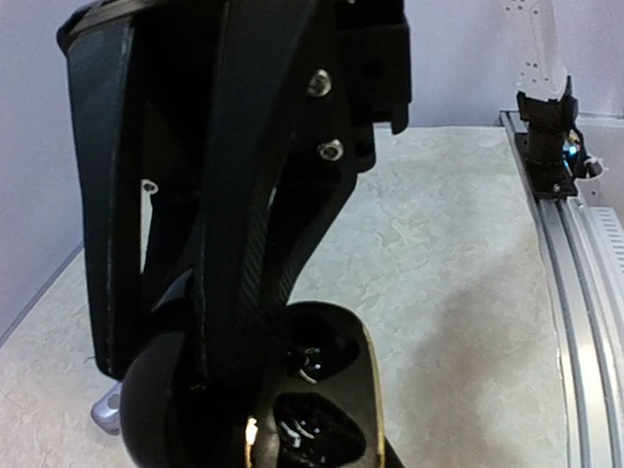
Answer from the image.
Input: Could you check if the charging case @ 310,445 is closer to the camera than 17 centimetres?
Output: yes
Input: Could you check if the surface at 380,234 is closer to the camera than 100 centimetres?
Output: yes
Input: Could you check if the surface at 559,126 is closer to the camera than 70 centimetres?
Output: yes
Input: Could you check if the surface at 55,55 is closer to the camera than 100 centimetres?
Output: yes
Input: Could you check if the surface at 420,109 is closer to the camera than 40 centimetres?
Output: no
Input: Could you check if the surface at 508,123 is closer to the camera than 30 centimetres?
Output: no
